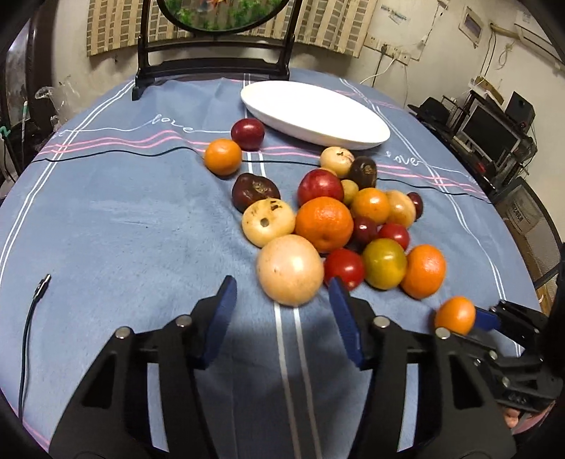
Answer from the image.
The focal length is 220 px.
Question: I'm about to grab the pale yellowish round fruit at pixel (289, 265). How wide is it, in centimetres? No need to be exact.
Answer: roughly 4 cm

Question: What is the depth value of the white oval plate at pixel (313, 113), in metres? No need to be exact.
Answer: roughly 0.35 m

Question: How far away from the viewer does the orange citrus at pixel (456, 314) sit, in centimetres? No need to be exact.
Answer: roughly 11 cm

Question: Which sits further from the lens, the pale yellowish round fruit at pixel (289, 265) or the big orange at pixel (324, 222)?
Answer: the big orange

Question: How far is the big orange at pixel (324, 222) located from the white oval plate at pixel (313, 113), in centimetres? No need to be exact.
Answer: roughly 28 cm

